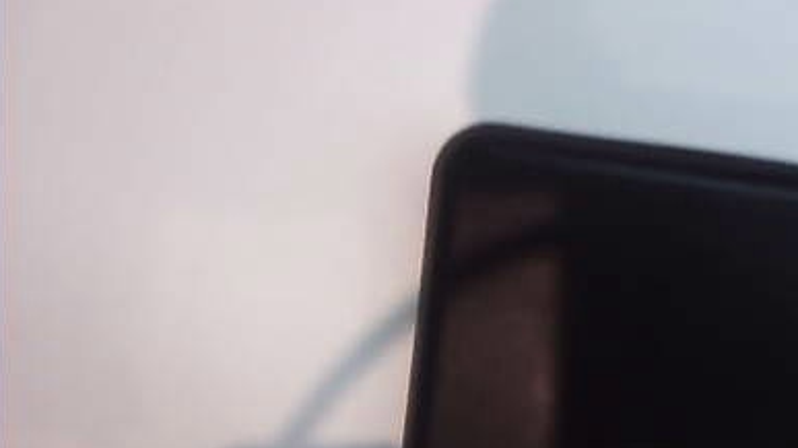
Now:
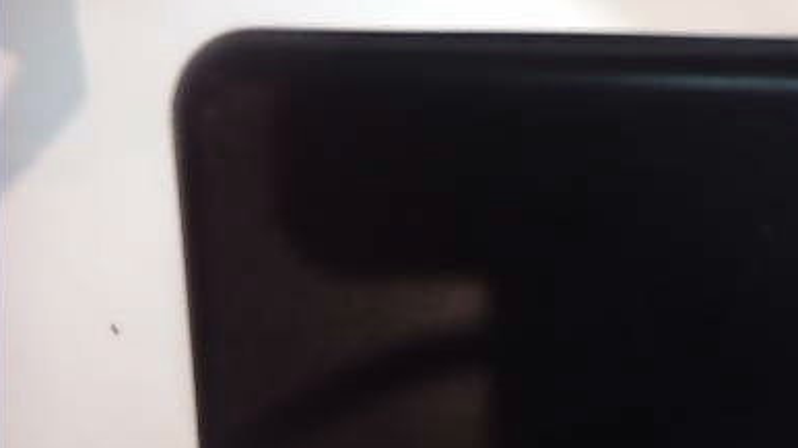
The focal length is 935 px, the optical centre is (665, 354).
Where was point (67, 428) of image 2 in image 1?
out of view
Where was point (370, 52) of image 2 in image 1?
on the gripper
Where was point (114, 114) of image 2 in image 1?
out of view
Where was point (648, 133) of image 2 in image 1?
moved
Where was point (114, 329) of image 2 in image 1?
out of view
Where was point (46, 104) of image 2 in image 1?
out of view
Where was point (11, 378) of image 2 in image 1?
out of view
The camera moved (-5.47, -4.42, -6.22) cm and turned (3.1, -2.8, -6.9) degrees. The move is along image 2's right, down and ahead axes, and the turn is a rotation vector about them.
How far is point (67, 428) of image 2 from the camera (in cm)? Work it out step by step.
Match in image 1: out of view, so can't triangulate
Depth ≈ 21.6 cm
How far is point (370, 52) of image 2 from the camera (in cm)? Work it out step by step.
Match in image 1: it moves with the camera, so can't triangulate
Depth ≈ 7.7 cm
